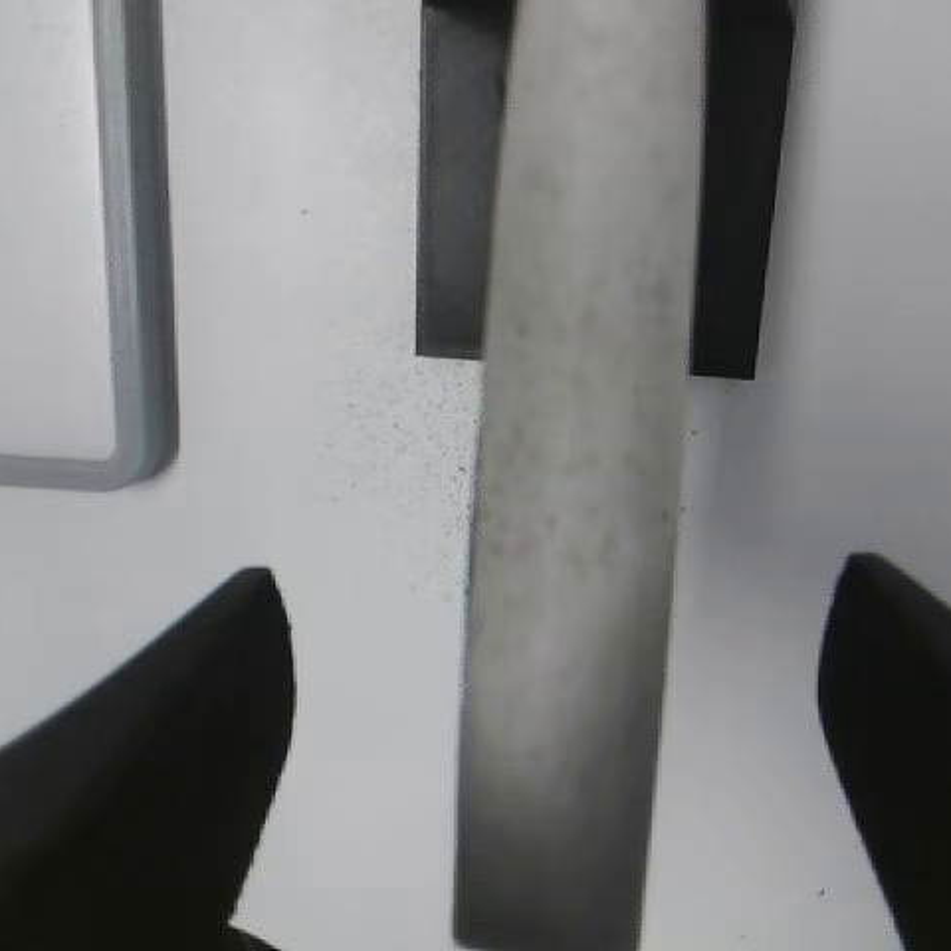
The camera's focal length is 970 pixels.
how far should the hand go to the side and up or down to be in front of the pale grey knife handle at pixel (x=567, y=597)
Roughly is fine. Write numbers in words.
Right by zero centimetres, up by two centimetres
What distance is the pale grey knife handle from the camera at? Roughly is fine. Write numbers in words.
Nine centimetres
